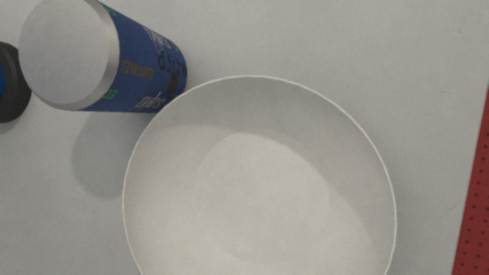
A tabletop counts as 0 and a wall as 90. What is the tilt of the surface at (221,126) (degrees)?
about 36 deg
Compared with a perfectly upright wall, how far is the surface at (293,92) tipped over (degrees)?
about 23 deg
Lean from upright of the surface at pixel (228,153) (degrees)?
about 90 deg
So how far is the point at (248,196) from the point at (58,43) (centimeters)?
about 19 cm
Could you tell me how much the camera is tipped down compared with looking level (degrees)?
about 77 deg
